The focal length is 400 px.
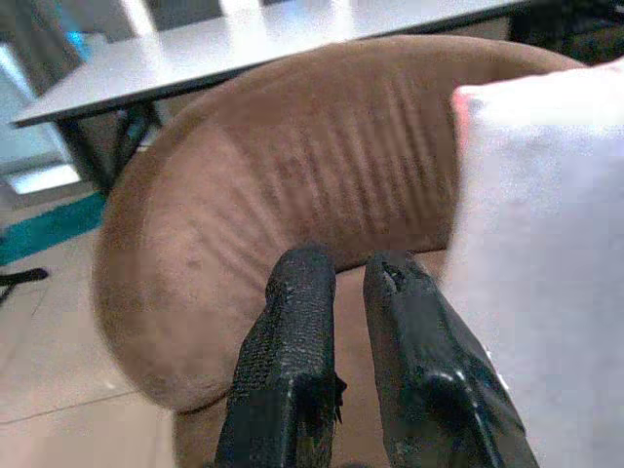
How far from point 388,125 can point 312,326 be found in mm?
647

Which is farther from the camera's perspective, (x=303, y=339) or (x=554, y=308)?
(x=554, y=308)

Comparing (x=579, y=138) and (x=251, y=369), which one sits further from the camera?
(x=579, y=138)

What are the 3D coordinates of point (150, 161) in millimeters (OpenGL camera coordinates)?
(-256, 111, -607)

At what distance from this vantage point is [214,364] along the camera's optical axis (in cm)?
58.2

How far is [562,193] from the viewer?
409 millimetres

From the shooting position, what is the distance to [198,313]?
562 mm

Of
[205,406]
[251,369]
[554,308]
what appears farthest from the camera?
[205,406]

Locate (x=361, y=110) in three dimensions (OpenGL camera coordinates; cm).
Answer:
(7.2, 20.7, -66.6)

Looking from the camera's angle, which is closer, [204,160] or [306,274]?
[306,274]

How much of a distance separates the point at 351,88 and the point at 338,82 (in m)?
0.02

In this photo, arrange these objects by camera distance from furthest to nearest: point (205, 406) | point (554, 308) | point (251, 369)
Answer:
1. point (205, 406)
2. point (554, 308)
3. point (251, 369)

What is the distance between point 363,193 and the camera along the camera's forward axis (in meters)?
0.69

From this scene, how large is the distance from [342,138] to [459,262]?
12.54 inches

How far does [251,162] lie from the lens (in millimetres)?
646

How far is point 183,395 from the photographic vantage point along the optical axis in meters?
0.57

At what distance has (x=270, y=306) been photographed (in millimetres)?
71

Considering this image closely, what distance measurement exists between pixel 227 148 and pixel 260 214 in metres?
0.12

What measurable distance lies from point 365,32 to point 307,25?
19.5 cm

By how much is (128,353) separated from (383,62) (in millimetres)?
589

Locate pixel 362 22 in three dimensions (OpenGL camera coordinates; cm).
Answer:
(9.2, 44.5, -83.5)

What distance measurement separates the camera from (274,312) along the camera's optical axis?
0.07 metres

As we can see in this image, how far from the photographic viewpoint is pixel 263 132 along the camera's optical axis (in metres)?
0.65
